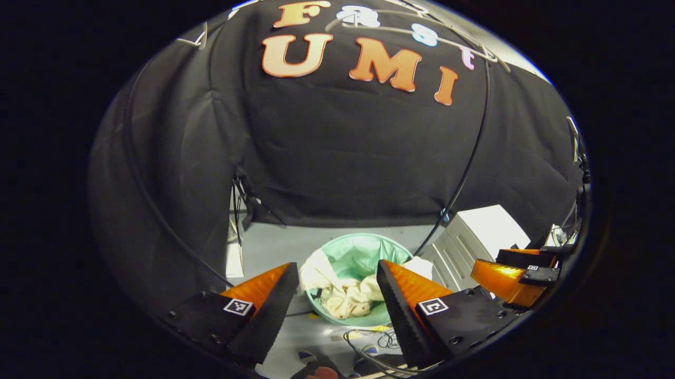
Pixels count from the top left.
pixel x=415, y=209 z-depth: 45.7 inches
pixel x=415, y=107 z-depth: 29.0 inches
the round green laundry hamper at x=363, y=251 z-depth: 24.4 inches
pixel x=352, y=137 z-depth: 33.4 inches
